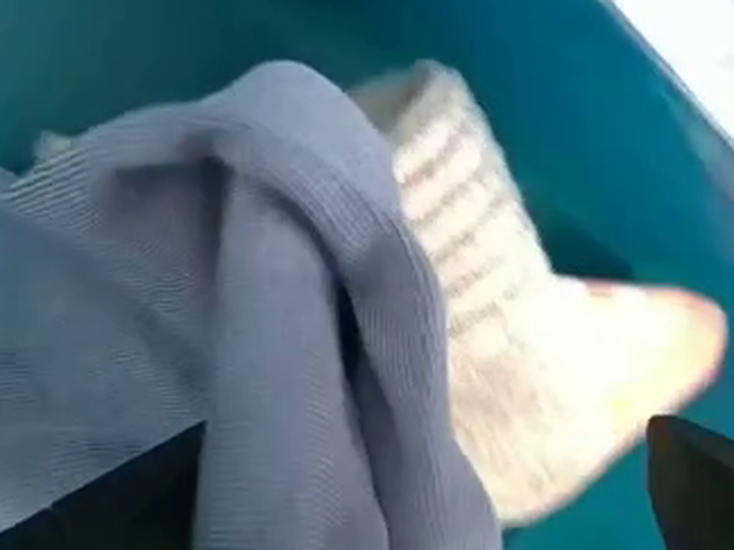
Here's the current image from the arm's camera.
Measured against the claw, the pale blue-grey cloth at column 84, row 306 lies left.
The fingertips would draw level with the pale blue-grey cloth after a forward move of 19 mm.
